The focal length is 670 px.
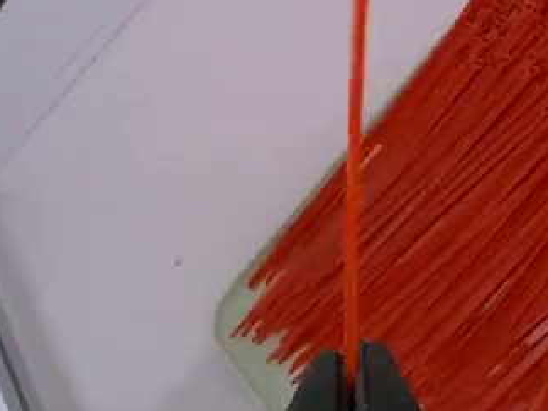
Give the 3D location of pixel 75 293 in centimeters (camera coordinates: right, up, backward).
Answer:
(-18.1, -7.9, -64.5)

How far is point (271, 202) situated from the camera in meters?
0.553

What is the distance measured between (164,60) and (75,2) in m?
0.139

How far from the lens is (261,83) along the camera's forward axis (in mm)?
625

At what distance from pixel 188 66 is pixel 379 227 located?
1.075 feet

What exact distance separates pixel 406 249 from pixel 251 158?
0.189 meters

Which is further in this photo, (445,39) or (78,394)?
(78,394)

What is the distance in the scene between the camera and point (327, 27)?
0.607 metres

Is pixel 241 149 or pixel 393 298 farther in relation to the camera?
pixel 241 149

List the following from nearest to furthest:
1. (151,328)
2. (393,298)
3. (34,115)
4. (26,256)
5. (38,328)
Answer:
(393,298) < (151,328) < (38,328) < (26,256) < (34,115)

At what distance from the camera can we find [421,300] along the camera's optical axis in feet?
1.415

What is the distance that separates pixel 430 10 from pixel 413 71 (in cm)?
6.9

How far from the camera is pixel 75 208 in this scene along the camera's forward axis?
705 millimetres

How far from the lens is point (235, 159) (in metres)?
0.599

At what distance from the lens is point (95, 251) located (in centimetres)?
65.4

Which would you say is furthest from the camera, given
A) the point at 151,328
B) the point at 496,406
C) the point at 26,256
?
the point at 26,256

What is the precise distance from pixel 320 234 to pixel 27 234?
37.1 cm

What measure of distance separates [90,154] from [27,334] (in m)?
0.192

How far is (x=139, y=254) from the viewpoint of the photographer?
2.028 ft

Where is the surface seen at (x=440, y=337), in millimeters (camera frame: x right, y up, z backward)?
(104, -82, -413)

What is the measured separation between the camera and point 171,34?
751 millimetres

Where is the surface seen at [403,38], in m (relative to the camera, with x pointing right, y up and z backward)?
(0.110, 0.142, -0.547)
